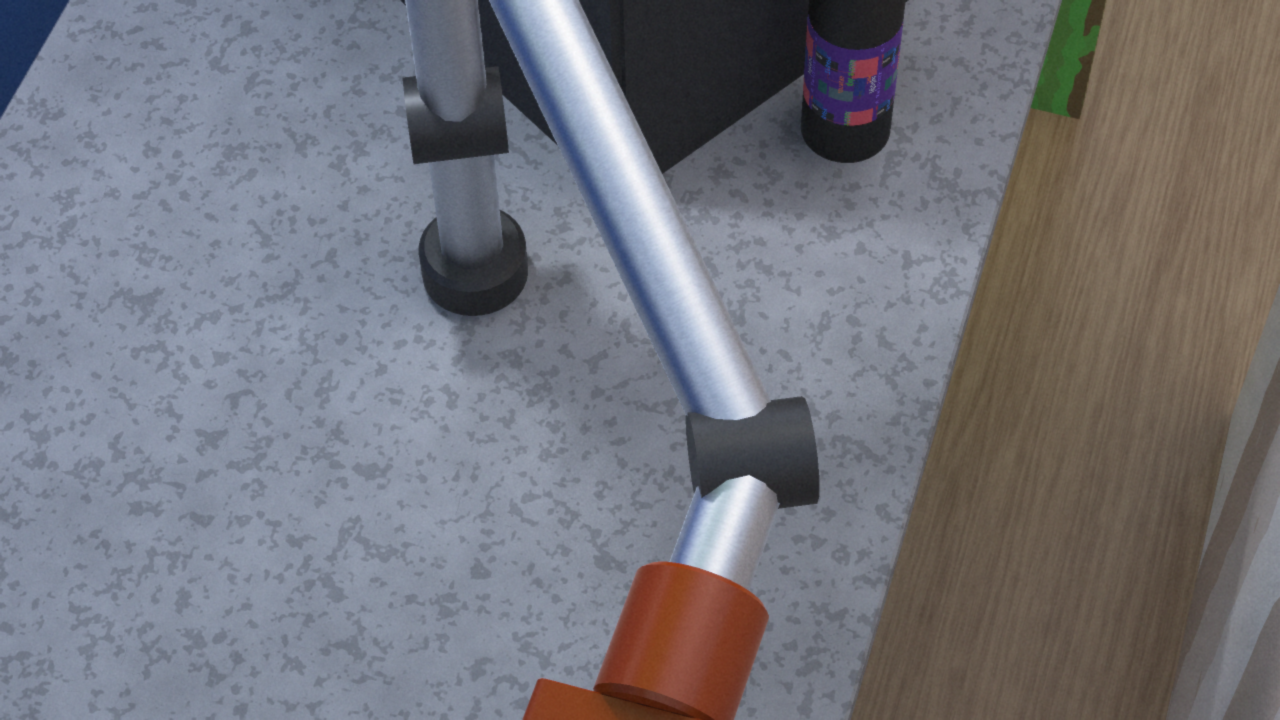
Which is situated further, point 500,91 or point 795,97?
point 795,97

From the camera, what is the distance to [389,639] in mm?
1413

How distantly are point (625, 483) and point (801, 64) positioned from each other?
0.338 metres

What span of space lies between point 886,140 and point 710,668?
60.7 centimetres

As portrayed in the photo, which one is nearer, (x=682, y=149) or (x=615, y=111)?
(x=615, y=111)

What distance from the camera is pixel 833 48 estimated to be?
1506 millimetres

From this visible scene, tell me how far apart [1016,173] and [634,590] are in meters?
1.476

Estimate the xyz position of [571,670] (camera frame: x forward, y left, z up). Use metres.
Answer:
(1.400, 0.040, -0.180)

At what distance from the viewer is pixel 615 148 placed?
3.776ft

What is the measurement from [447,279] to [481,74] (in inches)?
6.93

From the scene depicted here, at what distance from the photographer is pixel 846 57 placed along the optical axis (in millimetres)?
1509

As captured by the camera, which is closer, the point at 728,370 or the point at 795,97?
the point at 728,370

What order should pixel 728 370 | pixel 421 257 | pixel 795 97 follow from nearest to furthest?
1. pixel 728 370
2. pixel 421 257
3. pixel 795 97

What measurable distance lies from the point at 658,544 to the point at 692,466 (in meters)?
0.292

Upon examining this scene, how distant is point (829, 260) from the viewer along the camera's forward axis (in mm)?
1555

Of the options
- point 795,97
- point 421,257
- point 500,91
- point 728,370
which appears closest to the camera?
point 728,370

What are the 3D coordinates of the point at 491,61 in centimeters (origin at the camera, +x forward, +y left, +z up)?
(161.5, 9.9, 19.9)

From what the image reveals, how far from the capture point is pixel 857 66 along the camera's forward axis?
1.515m

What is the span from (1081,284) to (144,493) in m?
1.222

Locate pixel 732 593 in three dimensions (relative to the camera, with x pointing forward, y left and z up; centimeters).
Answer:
(109.6, -4.2, -10.6)

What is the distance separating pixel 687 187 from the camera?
1.589m

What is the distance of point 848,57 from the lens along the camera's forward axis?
1508mm

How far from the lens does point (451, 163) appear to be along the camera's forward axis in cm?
142.3
